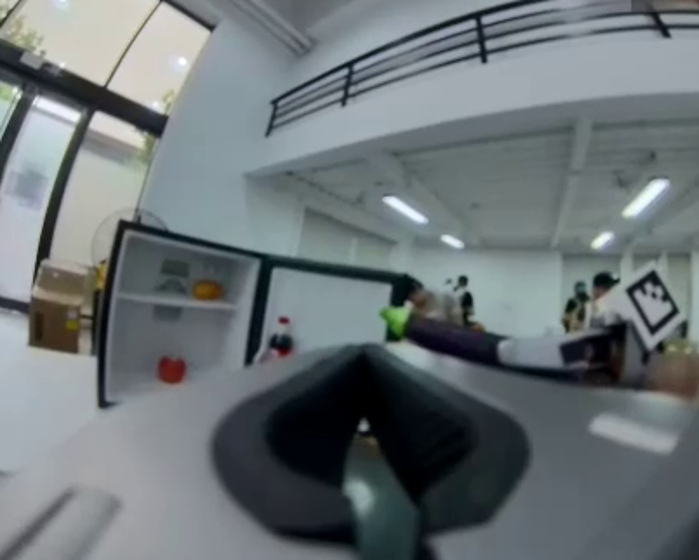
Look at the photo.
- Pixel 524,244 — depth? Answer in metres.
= 5.07
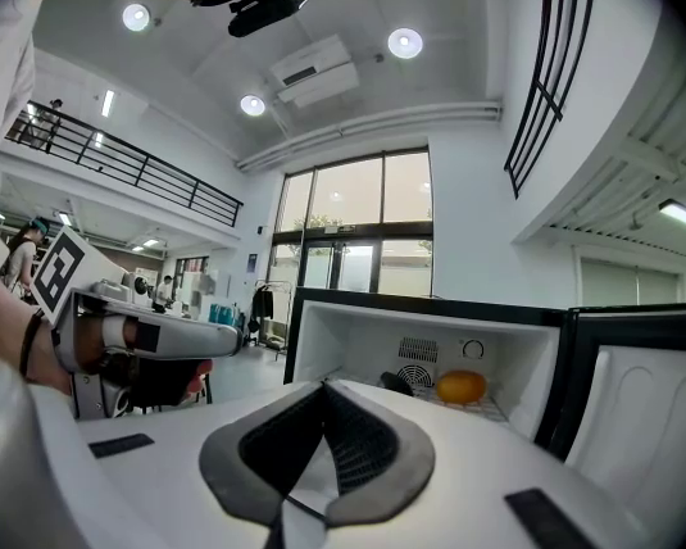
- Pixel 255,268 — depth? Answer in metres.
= 4.04
